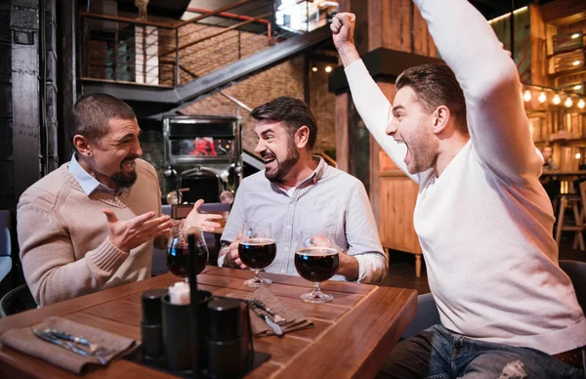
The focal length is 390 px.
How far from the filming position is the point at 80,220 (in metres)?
1.57

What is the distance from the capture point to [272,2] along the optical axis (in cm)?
1159

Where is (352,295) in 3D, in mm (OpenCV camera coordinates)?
(177, 317, 1180)

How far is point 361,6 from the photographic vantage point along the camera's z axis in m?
5.05

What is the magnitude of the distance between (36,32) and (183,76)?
7.60 metres

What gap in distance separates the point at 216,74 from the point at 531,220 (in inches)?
311

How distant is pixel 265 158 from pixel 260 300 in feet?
3.47

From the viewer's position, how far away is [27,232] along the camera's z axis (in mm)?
1426

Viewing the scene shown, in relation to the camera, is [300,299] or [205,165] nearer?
[300,299]

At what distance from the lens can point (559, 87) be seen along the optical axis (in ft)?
27.1

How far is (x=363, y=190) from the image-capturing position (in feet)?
6.21

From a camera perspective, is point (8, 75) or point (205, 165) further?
point (205, 165)

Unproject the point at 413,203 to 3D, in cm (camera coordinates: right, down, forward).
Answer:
(133, 16, 435)

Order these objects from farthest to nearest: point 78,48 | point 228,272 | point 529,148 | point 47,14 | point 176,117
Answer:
1. point 176,117
2. point 78,48
3. point 47,14
4. point 228,272
5. point 529,148

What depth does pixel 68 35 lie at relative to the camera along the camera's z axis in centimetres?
465

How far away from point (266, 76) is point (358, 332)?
1139cm

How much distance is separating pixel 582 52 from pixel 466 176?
8.73m

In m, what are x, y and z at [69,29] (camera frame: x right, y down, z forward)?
(-2.63, -1.88, 4.65)

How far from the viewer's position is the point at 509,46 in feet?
28.3

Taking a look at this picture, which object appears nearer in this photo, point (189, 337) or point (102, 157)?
point (189, 337)

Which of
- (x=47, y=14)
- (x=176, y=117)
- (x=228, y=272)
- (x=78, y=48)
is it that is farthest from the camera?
(x=176, y=117)

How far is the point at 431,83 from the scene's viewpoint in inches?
51.7

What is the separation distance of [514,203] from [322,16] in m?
13.0
